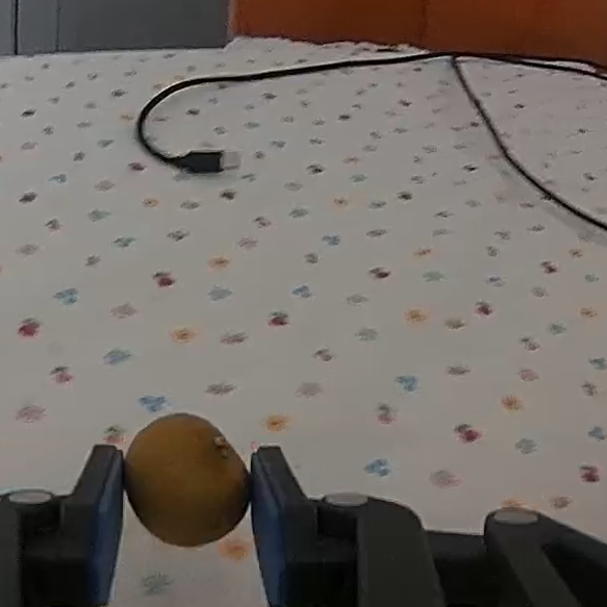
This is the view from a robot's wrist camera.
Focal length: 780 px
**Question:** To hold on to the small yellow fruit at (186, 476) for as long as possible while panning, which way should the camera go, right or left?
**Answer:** left

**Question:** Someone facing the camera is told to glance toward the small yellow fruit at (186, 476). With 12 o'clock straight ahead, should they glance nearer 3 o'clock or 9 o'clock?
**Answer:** 3 o'clock

